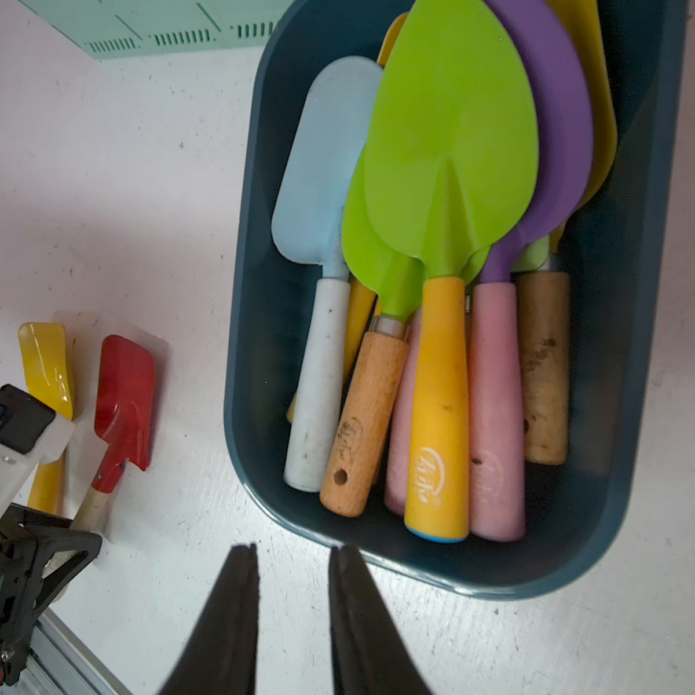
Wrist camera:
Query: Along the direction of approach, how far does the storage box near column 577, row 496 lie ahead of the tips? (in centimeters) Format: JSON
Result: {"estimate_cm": 5.3}
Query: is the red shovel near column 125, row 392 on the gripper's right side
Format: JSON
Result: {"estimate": false}
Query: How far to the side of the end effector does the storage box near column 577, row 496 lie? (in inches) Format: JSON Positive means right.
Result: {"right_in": 4.3}
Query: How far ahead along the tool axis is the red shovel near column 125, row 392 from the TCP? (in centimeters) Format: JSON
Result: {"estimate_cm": 20.1}
